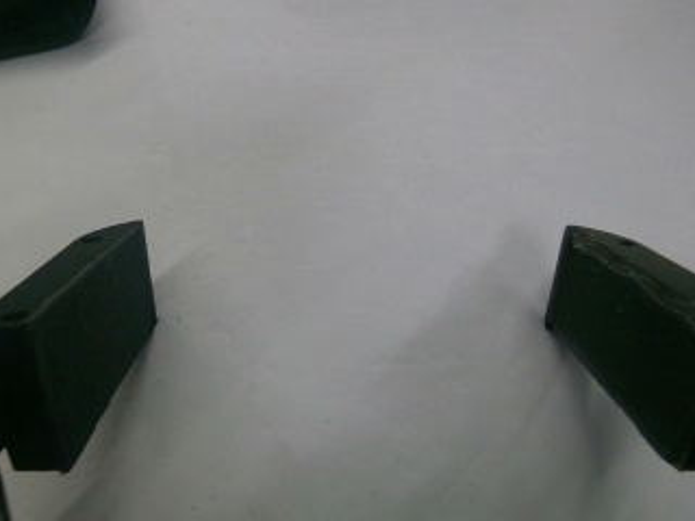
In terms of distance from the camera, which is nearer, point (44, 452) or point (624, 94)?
point (44, 452)

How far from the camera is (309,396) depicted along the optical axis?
0.093m

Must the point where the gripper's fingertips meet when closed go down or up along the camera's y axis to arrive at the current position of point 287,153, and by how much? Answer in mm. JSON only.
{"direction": "up", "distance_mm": 29}

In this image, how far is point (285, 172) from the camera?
0.116 m

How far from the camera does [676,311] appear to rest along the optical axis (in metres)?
0.066

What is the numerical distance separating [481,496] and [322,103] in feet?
0.326

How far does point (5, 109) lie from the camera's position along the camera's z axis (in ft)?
0.387

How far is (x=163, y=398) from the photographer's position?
90 millimetres

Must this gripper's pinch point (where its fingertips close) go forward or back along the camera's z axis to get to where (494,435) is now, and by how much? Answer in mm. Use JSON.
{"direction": "back", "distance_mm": 19}

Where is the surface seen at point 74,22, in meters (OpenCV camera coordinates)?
(-0.077, -0.067, 0.128)

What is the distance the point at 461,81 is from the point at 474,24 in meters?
0.024

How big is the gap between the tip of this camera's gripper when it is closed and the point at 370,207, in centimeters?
1.5

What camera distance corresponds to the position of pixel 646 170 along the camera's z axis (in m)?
0.126

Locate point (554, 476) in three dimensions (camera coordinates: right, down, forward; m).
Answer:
(0.039, 0.041, 0.090)

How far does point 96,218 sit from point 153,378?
1.63 inches

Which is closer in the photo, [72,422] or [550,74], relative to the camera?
[72,422]

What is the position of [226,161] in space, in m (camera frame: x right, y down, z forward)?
(-0.030, -0.025, 0.116)

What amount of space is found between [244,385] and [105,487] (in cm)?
3.0

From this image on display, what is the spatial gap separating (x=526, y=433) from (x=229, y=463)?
0.057m

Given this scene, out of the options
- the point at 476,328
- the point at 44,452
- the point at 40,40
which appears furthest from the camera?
the point at 40,40

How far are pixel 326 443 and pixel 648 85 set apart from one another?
5.25 inches

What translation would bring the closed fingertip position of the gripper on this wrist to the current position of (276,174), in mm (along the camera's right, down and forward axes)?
(-21, -23, 4)

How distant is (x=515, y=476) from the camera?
9.0cm

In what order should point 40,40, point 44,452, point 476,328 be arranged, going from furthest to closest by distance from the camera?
point 40,40 → point 476,328 → point 44,452

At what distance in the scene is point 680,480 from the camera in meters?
0.092

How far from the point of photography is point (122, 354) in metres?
0.077

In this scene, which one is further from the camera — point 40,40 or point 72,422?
point 40,40
